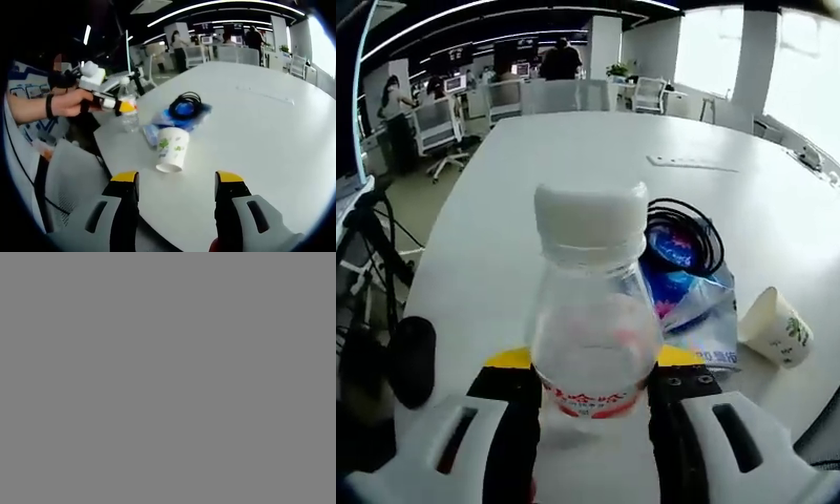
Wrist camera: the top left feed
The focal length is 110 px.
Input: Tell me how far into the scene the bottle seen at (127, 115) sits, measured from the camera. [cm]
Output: ~32.0cm
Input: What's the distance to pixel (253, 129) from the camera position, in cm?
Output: ~24.7cm
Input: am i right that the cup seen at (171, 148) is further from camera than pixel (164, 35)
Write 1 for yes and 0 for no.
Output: 0
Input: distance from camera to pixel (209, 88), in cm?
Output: ~48.6cm
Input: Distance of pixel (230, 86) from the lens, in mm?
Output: ~461mm
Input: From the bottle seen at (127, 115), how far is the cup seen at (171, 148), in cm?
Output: ~19.1cm
